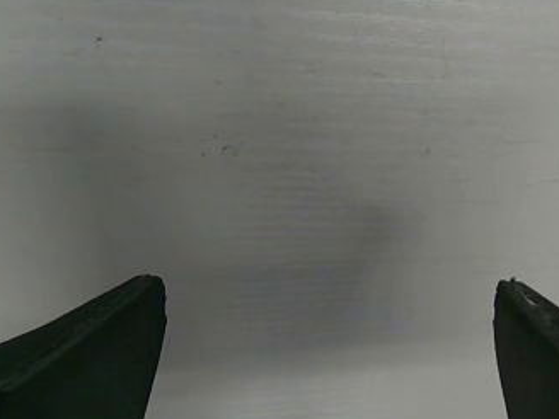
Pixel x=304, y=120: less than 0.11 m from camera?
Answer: no
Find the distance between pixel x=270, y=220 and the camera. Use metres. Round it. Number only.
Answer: 0.20
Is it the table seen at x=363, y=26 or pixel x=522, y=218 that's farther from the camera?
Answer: pixel x=522, y=218
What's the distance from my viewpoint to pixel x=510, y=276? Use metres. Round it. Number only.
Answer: 0.21
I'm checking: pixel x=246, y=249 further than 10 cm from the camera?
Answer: yes
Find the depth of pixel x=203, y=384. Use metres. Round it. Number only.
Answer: 0.23
